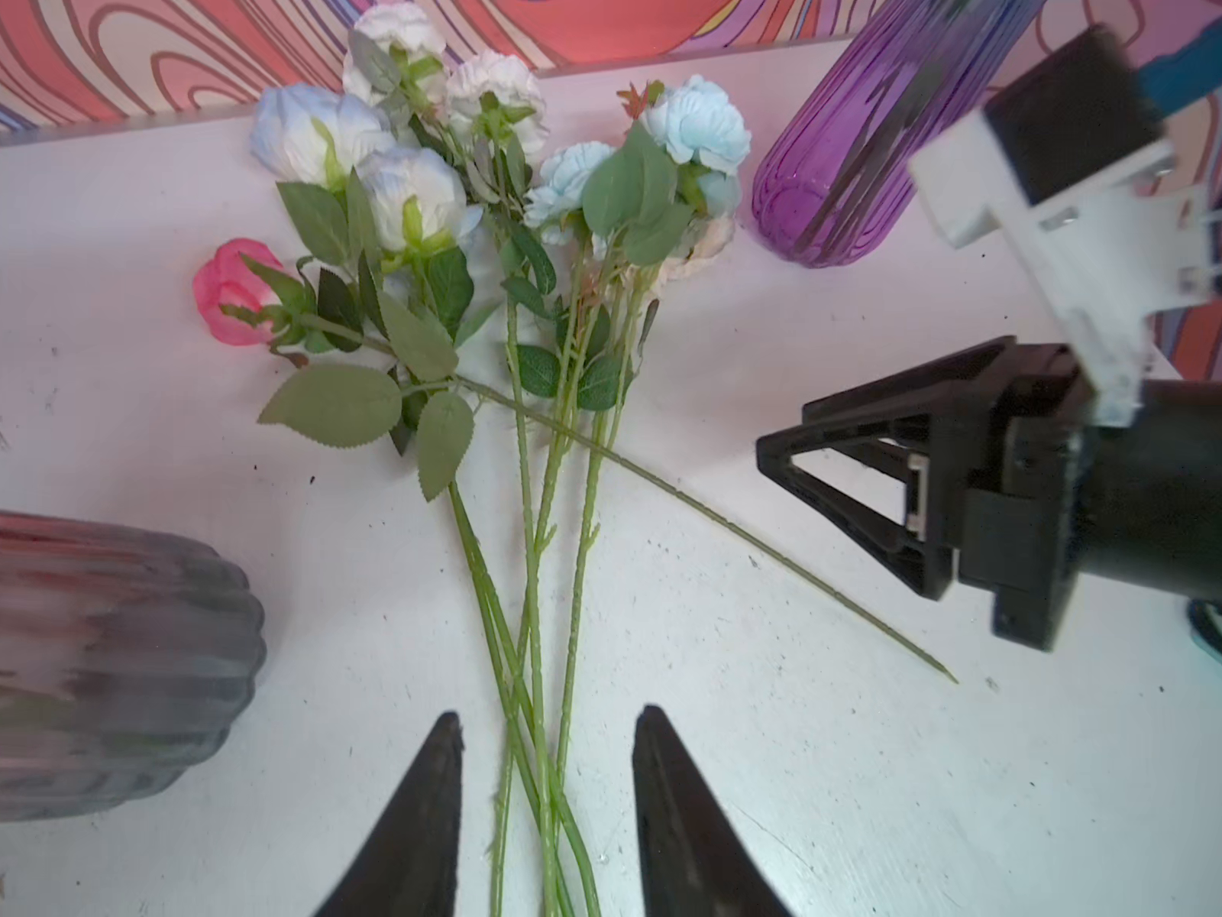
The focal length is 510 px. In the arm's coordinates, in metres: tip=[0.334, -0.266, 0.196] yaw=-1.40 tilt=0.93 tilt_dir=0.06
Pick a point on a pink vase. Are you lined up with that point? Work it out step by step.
Pink vase: at (33, 660)
Going straight down, the gripper lands at: (485, 728)
Offset right in the image: about -0.129 m
Offset up in the image: about 0.018 m
Image right, in the arm's axes = (cos(yaw), sin(yaw)) = (cos(-1.40), sin(-1.40)) = (0.170, -0.985)
Image up, in the arm's axes = (-sin(yaw), cos(yaw)) = (0.985, 0.170)
Move = offset right * image right + offset up * image up = -0.129 * (0.170, -0.985) + 0.018 * (0.985, 0.170) = (-0.004, 0.130) m
New position = tip + move = (0.334, -0.266) + (-0.004, 0.130) = (0.330, -0.136) m
Length of the move = sqrt((-0.004)^2 + 0.130^2) = 0.130 m
Lined up (within 0.02 m)? 0.130 >= 0.02, so no
